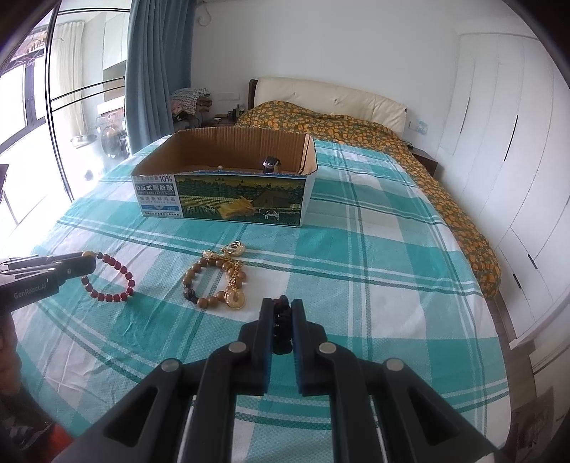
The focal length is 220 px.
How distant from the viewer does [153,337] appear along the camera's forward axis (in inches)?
7.23

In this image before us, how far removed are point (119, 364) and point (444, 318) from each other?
0.384 m

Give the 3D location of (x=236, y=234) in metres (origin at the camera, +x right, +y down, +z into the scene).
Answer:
(-0.063, -0.017, 0.307)

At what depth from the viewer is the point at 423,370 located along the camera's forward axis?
17.0 cm

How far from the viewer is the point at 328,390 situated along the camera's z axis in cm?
6.0

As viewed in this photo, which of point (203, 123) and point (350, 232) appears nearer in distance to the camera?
point (350, 232)

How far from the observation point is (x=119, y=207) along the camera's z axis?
34.2 cm

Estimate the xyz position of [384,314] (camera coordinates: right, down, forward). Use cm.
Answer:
(12.0, 7.9, 22.5)

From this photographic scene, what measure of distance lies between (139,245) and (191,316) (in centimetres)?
15.2

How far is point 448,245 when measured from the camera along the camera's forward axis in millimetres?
322

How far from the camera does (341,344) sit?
0.651 feet

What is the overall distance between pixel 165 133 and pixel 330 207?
192.3 cm

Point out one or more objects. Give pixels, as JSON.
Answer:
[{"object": "window", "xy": [21, 118]}]

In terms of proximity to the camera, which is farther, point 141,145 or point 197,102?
point 197,102

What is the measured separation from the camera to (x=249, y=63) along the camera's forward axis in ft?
5.864

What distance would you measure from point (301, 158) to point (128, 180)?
1.366ft

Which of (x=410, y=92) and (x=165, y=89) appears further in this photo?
(x=410, y=92)

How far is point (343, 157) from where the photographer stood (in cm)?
58.4
